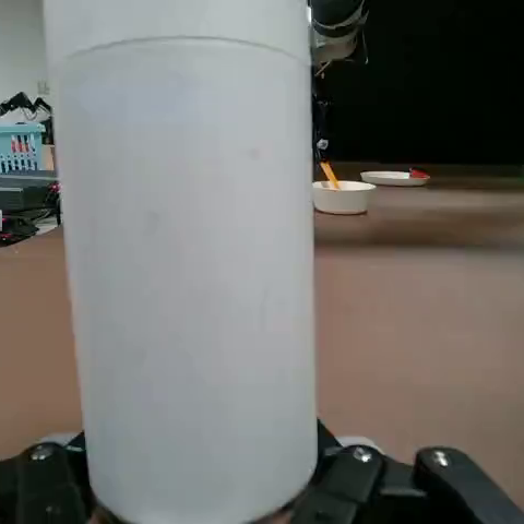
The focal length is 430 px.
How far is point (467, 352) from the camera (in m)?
0.305
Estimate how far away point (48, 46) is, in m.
0.085
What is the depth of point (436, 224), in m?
0.687
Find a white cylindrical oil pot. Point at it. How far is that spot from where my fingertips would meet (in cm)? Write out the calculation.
Where the fingertips would meet: at (217, 405), depth ≈ 15.6 cm
White cylindrical oil pot: at (189, 284), depth ≈ 8.0 cm
Ahead = object depth − fingertip depth = 8.0 − 15.6 = -7.6 cm
Right of the fingertips ≈ -0.1 cm
Down from the fingertips ≈ -4.8 cm
Distance = √(ahead² + right² + down²) = √((-7.6)² + (-0.1)² + (-4.8)²) = 9.0 cm
